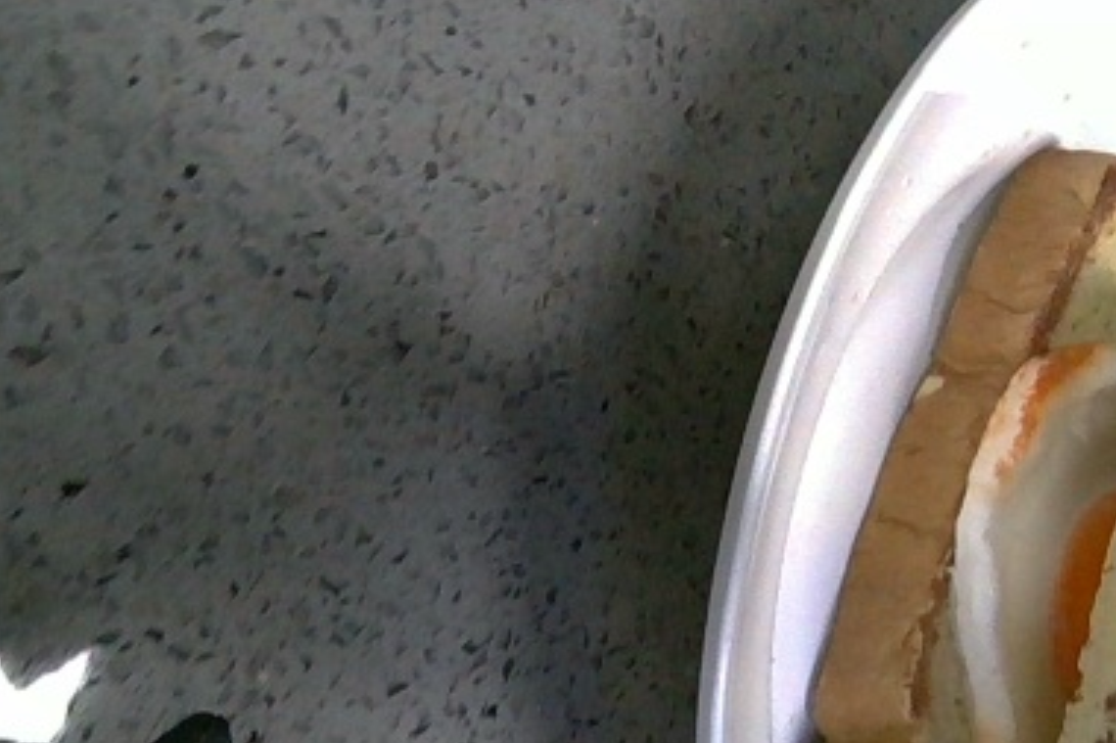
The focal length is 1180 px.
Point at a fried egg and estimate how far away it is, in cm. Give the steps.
Location: (1076, 421)
Endpoints: (975, 734), (1102, 347)
Size in the image = √((1102 - 975)² + (734 - 347)²) = 407 px
Actual size ≈ 6.8 cm
Distance from the camera = focal length × actual size / size in the image = 1180 × 6.8 / 407 = 19.7 cm
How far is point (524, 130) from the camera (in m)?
0.14
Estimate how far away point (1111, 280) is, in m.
0.20
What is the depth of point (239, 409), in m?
0.13
